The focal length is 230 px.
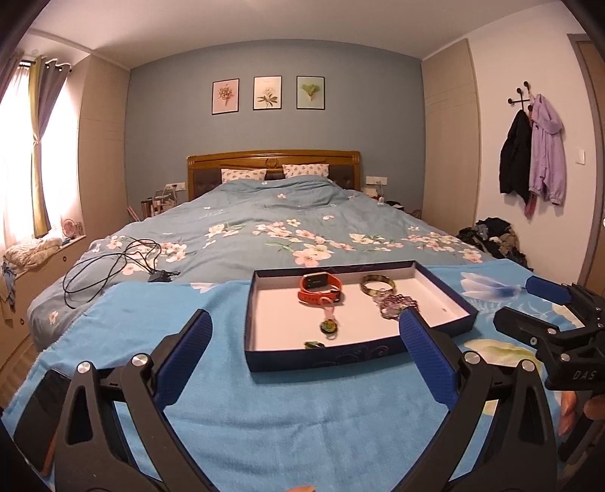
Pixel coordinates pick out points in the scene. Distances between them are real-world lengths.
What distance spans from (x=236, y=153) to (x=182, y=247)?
163.9 cm

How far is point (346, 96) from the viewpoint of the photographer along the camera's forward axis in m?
2.13

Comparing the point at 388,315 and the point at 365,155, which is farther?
the point at 365,155

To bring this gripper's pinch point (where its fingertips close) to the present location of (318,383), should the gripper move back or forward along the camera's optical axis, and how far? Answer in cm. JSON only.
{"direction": "forward", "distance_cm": 7.1}

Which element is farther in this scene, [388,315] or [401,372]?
[388,315]

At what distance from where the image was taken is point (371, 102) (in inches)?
85.18

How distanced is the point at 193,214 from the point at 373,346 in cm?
128.3

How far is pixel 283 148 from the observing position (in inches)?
89.12

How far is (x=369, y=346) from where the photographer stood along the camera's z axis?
0.22 metres

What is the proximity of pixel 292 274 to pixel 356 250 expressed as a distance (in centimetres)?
42.8

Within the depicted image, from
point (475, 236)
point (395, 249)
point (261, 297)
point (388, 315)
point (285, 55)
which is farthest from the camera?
point (285, 55)

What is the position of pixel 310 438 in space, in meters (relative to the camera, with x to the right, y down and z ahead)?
(0.004, 0.159, 0.141)

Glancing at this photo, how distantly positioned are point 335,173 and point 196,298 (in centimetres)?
213.7

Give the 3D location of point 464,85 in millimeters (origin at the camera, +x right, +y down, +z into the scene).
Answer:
(1536, -1528, 1446)

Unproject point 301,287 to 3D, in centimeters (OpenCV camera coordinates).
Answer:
(-0.6, 6.5, 35.0)

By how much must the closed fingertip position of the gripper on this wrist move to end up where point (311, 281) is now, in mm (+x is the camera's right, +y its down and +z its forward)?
(10, 26, 245)

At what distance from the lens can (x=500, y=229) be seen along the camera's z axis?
1284 millimetres

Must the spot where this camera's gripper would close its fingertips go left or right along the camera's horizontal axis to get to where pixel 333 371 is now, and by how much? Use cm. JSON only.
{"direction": "right", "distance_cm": 3.0}

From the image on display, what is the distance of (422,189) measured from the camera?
254.0cm

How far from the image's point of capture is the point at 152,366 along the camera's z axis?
6.0 cm

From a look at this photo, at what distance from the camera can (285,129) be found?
2199 mm

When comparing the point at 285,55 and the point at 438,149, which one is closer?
the point at 285,55

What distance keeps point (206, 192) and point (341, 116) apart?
63.82 inches

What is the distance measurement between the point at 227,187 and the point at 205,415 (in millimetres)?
2001

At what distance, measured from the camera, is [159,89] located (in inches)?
72.86

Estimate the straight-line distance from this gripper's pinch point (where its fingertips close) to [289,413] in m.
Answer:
0.12

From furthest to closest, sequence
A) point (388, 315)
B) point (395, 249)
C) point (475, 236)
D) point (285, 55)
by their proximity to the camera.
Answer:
point (285, 55), point (475, 236), point (395, 249), point (388, 315)
